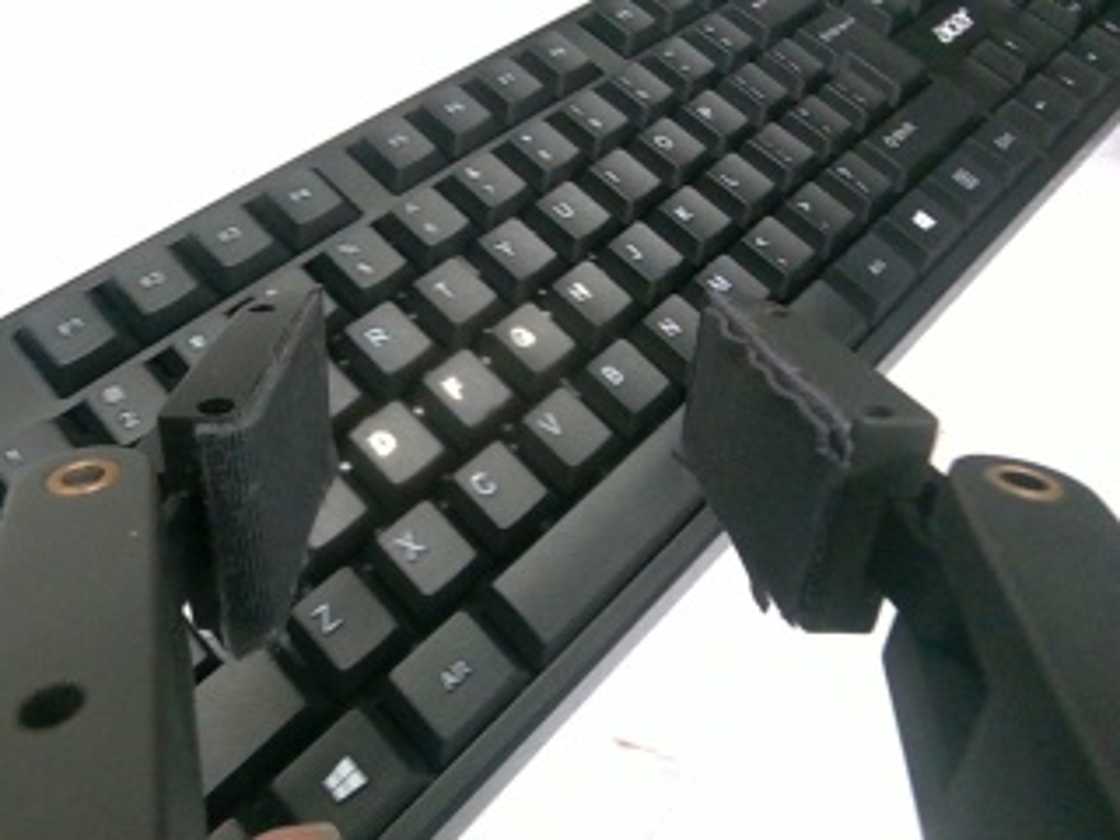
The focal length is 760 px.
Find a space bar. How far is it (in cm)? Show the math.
Location: (579, 565)
Edge pixels: (576, 511), (635, 570)
Apparent size = sqrt((635 - 576)**2 + (570 - 511)**2) = 83 px
True size ~ 1.5 cm
Distance from the camera = focal length * true size / apparent size = 760 * 1.5 / 83 = 13.7 cm
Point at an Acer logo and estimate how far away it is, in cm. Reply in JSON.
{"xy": [950, 33], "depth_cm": 23.6}
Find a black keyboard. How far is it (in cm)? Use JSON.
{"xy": [789, 148], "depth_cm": 19.5}
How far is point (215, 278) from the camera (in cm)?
15.9
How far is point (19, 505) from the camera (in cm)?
7.2
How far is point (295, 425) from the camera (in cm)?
9.7
